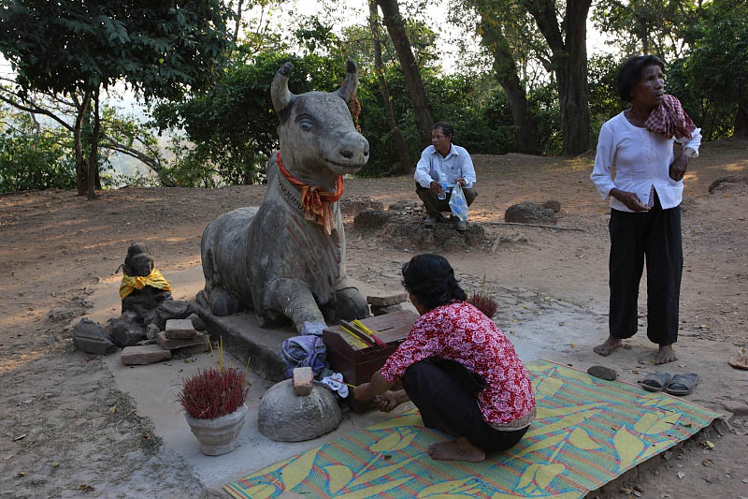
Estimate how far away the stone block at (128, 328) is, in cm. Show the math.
Edge pixels: (110, 338), (141, 322)
Physical size ≈ 28.5 cm
Size in the image = sqrt((141 - 110)^2 + (338 - 322)^2) = 35 px
Focal length ≈ 590 px
Depth = focal length * physical size / size in the image = 590 * 28.5 / 35 = 480.4 cm
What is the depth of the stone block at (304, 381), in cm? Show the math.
Edge pixels: (303, 367), (303, 396)
Physical size ≈ 15.8 cm
Size in the image = 396 - 367 = 29 px
Depth = focal length * physical size / size in the image = 590 * 15.8 / 29 = 321.4 cm
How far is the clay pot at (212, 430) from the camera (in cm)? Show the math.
Edge pixels: (184, 413), (247, 413)
Physical size ≈ 31.5 cm
Size in the image = 247 - 184 = 63 px
Depth = focal length * physical size / size in the image = 590 * 31.5 / 63 = 295.0 cm
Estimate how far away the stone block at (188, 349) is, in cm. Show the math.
Edge pixels: (172, 355), (210, 346)
Physical size ≈ 29.3 cm
Size in the image = sqrt((210 - 172)^2 + (355 - 346)^2) = 39 px
Depth = focal length * physical size / size in the image = 590 * 29.3 / 39 = 443.3 cm
